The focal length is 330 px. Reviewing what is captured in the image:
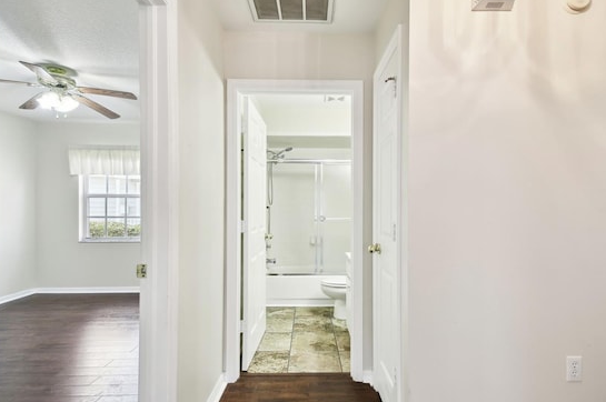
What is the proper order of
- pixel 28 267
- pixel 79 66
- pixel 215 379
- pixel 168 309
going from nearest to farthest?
1. pixel 168 309
2. pixel 215 379
3. pixel 79 66
4. pixel 28 267

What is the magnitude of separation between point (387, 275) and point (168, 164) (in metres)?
1.34

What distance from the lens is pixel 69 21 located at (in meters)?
2.28

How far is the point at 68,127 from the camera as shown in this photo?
486 cm

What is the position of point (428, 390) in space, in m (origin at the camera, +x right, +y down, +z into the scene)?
(0.56, 0.85, 1.42)

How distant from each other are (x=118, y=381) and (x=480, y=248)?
100 inches

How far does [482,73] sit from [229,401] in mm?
2313

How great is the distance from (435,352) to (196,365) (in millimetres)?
1208

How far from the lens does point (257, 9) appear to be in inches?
82.8

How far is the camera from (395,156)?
176cm

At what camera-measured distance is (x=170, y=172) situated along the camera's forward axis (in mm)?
1424

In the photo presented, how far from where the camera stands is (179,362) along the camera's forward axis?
149 centimetres

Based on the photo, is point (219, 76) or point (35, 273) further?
point (35, 273)

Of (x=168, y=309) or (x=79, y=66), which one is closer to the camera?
(x=168, y=309)

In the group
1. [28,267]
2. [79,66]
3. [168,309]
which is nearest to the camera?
[168,309]

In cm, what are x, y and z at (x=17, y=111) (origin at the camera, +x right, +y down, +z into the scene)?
(-372, -116, 437)

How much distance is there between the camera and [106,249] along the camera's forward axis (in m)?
4.86

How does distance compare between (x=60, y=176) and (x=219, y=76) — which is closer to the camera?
(x=219, y=76)

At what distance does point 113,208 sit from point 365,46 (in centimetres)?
440

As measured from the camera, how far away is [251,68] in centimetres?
237

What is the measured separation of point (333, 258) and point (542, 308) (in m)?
3.43

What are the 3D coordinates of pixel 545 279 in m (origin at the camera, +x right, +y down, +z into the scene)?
(1.09, 0.36, 1.44)

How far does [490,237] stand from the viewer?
145 centimetres
